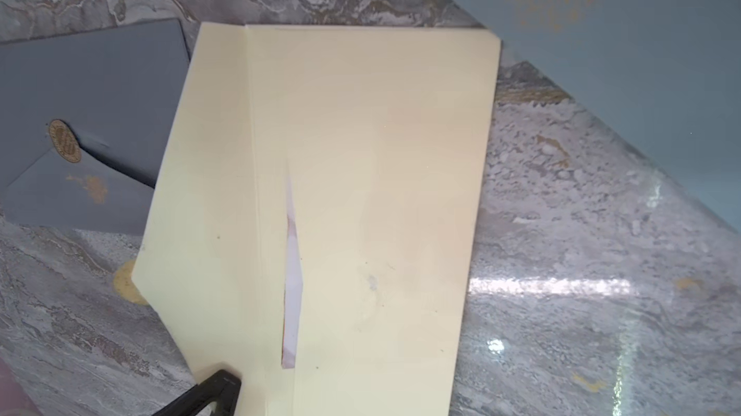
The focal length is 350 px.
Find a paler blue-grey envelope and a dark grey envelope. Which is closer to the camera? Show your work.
Paler blue-grey envelope: pixel (699, 76), depth ≈ 11.3 cm
Dark grey envelope: pixel (48, 102), depth ≈ 21.1 cm
Depths: 11.3 < 21.1
Closer to the camera: paler blue-grey envelope
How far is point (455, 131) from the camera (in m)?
0.145
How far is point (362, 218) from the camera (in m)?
0.176
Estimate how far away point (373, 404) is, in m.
0.231
